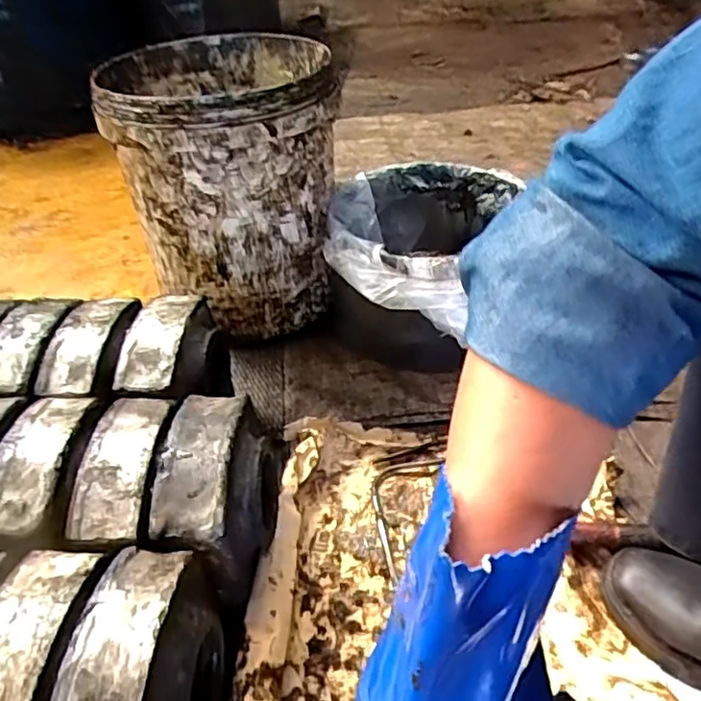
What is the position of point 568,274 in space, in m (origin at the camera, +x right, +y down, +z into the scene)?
(0.089, -0.031, 0.258)

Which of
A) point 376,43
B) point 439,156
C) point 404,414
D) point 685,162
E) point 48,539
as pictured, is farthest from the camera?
point 376,43

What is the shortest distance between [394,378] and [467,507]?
574 mm

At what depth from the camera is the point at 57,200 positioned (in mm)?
1225

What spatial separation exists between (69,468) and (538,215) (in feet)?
1.502

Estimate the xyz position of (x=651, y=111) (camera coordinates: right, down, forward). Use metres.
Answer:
(0.120, -0.095, 0.251)

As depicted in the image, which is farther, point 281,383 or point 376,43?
point 376,43

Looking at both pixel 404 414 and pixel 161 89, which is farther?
pixel 161 89

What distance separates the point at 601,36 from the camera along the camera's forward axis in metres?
1.527

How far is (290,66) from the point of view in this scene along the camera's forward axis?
0.883 meters

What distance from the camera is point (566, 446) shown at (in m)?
0.270

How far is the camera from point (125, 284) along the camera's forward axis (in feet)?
3.373

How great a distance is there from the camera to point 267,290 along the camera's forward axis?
0.837 meters

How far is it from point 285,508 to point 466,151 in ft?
2.983

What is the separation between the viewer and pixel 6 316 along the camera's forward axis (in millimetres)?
684

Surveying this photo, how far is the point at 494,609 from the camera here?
22.7cm

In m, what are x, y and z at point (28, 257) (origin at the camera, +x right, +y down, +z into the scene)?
(-0.552, -0.159, 1.077)

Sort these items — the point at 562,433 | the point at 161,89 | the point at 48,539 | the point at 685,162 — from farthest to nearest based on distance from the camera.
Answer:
the point at 161,89 → the point at 48,539 → the point at 562,433 → the point at 685,162

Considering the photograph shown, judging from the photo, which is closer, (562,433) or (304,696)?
(562,433)

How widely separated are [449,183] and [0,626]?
2.466 ft

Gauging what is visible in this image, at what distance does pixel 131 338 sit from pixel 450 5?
141.0 centimetres

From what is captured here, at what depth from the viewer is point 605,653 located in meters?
0.571

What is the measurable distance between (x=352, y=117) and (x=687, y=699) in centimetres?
117.5
